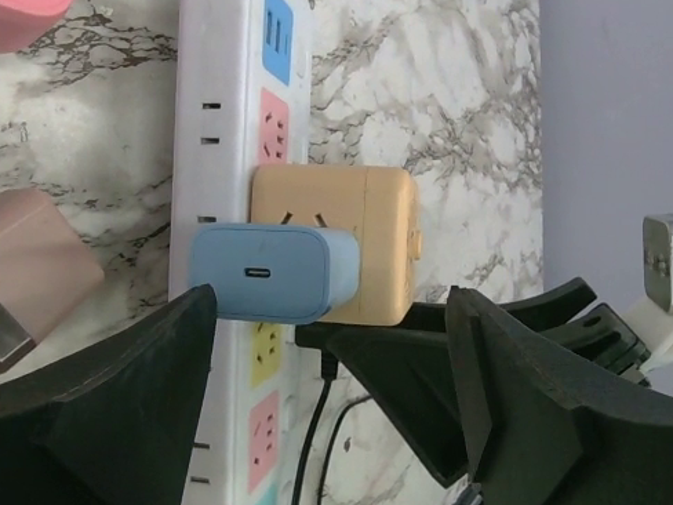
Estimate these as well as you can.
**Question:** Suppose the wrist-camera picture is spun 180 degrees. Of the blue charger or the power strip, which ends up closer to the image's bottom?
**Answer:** the power strip

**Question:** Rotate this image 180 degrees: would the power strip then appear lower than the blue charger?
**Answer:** yes

